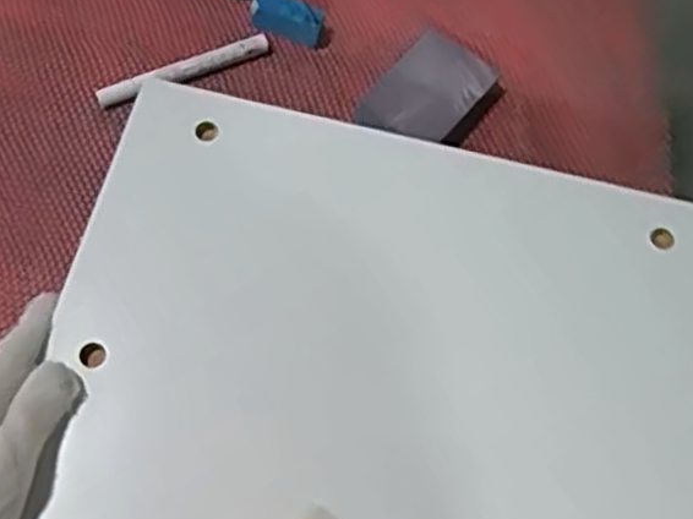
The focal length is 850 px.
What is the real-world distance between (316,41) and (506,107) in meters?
0.168

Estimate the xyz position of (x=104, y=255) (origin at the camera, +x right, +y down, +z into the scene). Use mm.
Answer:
(-162, -3, 557)

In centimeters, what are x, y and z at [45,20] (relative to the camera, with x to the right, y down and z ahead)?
(-25.6, -20.4, 70.5)

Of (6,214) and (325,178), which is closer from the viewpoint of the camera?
(325,178)

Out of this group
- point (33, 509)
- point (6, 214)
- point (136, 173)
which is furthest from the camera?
point (6, 214)

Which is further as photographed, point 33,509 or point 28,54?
point 28,54

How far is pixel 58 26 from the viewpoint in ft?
2.308

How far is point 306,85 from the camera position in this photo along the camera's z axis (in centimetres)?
72.3

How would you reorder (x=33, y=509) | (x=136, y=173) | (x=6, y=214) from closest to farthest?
(x=33, y=509) → (x=136, y=173) → (x=6, y=214)

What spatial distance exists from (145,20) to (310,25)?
0.469 feet

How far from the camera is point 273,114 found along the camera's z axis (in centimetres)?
54.2

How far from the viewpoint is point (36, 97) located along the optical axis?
672mm

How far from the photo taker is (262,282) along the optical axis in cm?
59.5

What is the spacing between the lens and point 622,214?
1.759 feet

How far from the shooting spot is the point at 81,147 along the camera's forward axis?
65.7cm

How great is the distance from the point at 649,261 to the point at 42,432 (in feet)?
1.205

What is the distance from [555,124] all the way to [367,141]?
0.806 ft

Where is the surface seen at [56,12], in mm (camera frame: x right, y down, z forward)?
(-247, -211, 707)

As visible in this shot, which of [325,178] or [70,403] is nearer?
[70,403]

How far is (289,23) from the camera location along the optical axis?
70.2cm

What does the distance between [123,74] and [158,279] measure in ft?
0.685

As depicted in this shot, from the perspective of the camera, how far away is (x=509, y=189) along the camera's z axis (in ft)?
1.801

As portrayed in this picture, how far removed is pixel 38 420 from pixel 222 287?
0.189m
